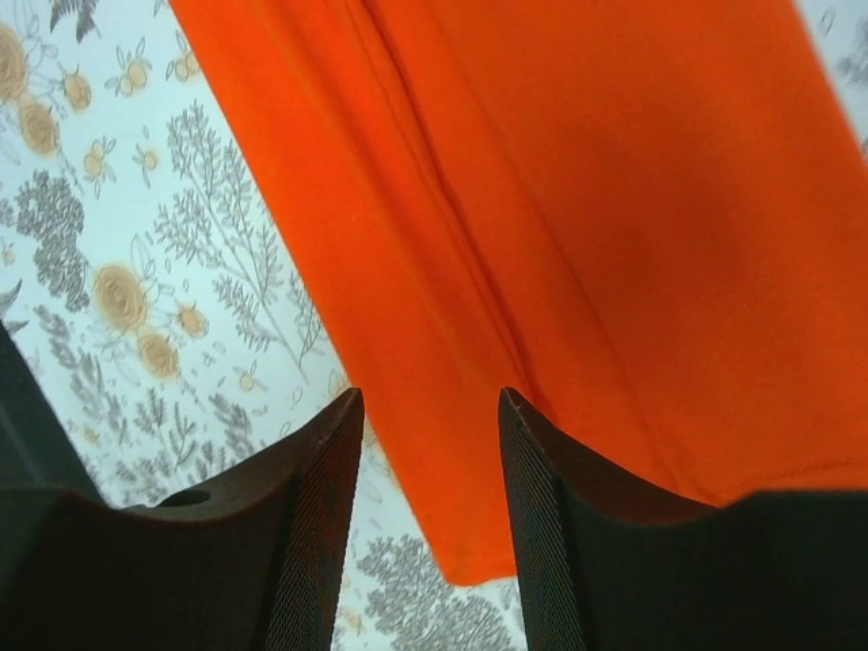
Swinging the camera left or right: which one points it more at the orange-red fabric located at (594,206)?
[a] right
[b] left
[a] right
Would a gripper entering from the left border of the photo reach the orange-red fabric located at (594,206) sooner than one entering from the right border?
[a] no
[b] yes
[a] no
